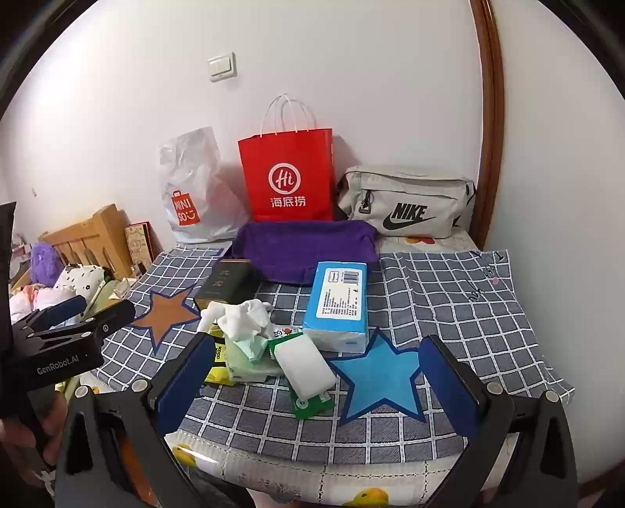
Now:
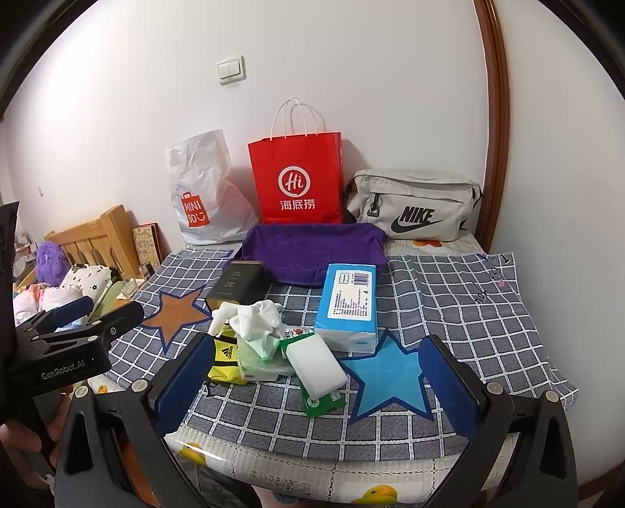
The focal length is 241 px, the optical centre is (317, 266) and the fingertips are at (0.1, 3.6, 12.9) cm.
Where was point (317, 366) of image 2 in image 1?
[306, 367]
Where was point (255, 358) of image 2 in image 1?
[243, 359]
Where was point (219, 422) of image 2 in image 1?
[208, 423]
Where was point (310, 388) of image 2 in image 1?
[298, 389]
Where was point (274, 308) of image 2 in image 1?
[262, 307]
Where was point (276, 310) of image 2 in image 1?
[264, 310]
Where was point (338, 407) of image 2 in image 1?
[327, 408]
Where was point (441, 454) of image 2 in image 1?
[433, 456]
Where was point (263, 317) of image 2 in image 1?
[251, 316]
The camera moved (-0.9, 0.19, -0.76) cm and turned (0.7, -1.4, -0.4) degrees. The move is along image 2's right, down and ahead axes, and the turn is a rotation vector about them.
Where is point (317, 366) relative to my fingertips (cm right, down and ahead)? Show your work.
In image 1: (306, 367)
Lens distortion: small
Without the rotation = (306, 367) rotated by (-0.7, 1.4, 0.4) degrees = (311, 370)
Shift in x = 311 − 317 = -6 px, too small to triangulate
Depth by eye ≈ 29.2 cm
Right of the camera ≈ 0.0 cm
Down from the camera ≈ 13.0 cm
From the fingertips = (right, down, depth) − fingertips = (0.0, 13.0, 29.2) − (0.1, 3.6, 12.9) = (-0.1, 9.4, 16.3) cm
Would the fingertips close on that exact spot? no
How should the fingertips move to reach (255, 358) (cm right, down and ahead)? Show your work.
In image 1: (243, 359)
Lens distortion: small
Without the rotation = (243, 359) rotated by (-0.7, 1.4, 0.4) degrees = (248, 361)
Shift in x = 248 − 255 = -7 px, too small to triangulate
Depth by eye ≈ 30.2 cm
Right of the camera ≈ -8.5 cm
Down from the camera ≈ 12.6 cm
From the fingertips = (right, down, depth) − fingertips = (-8.5, 12.6, 30.2) − (0.1, 3.6, 12.9) = (-8.6, 9.0, 17.3) cm
Would the fingertips close on that exact spot? no
